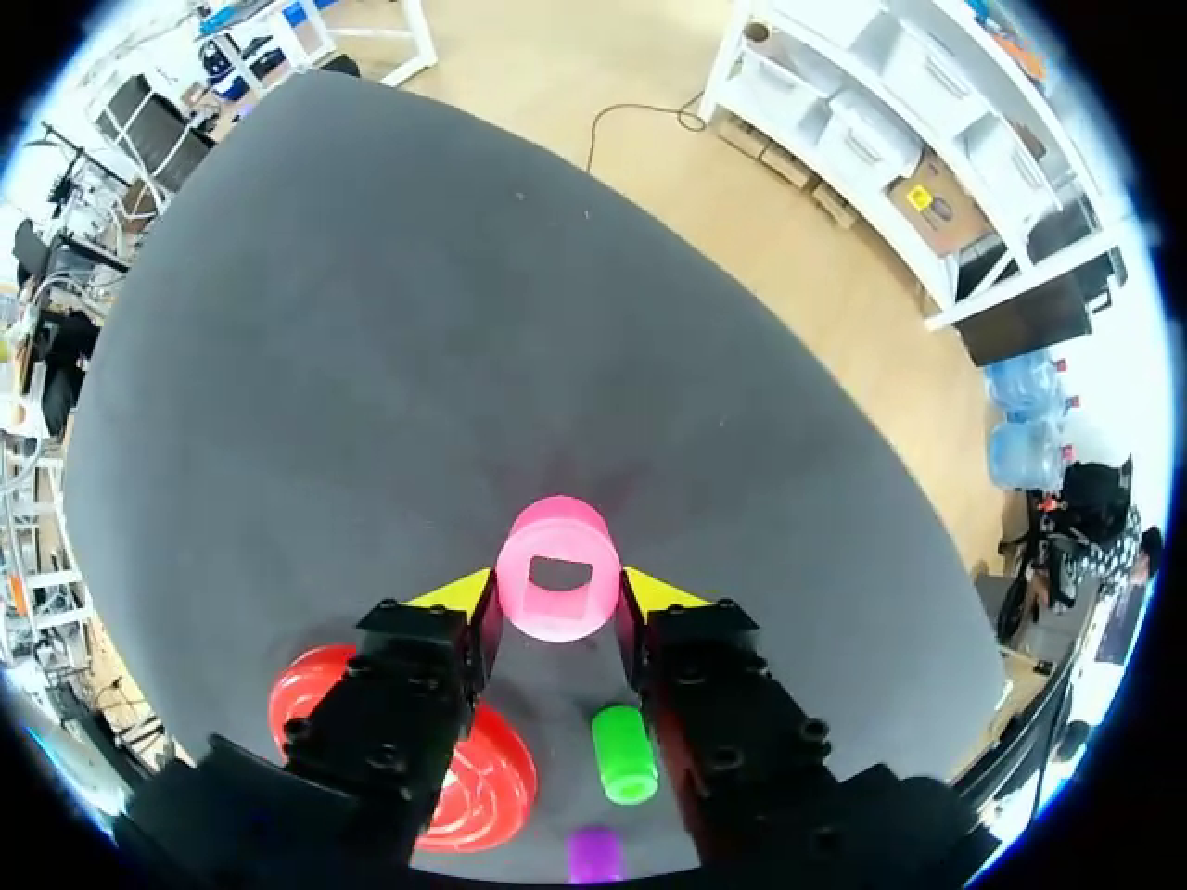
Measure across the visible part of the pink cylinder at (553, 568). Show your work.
Actual span ≈ 3.6 cm
Endpoints: (496, 568), (620, 568)
Span in the image = 620 - 496 = 124 px
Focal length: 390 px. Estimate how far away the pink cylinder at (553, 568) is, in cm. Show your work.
Depth = focal length · actual span / span in the image = 390 · 3.6 / 124 = 11.3 cm
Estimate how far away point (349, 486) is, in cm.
17.2
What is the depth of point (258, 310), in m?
0.177
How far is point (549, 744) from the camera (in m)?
0.163
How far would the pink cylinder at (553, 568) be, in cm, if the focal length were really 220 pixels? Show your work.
Depth = focal length · actual span / span in the image = 220 · 3.6 / 124 = 6.4 cm
